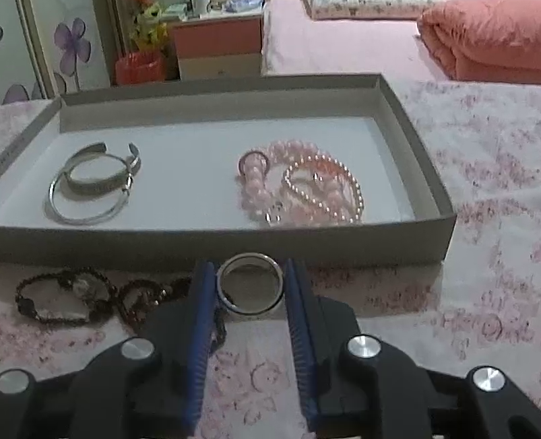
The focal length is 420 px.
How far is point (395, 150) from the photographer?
1.017ft

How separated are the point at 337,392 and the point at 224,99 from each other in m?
0.338

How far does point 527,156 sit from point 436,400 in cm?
31.0

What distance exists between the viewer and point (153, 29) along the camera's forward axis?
1.935m

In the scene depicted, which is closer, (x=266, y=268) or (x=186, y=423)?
(x=186, y=423)

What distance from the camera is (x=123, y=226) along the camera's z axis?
0.881 ft

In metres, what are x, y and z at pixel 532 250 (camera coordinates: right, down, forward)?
(0.167, 0.025, 0.226)

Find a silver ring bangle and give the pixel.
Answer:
(250, 286)

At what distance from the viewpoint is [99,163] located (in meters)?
0.330

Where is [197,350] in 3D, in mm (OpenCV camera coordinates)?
(-15, 28, 85)

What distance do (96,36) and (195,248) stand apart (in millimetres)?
2121

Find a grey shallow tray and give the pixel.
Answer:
[199,249]

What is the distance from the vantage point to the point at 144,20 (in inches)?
75.19

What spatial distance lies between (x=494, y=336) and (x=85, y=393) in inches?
7.61

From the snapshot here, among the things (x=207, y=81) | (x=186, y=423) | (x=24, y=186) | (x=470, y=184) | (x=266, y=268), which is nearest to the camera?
(x=186, y=423)

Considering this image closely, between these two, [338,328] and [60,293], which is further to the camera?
[60,293]

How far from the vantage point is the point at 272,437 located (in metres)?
0.160

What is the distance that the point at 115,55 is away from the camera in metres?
2.149

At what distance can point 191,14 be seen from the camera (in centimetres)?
184.4
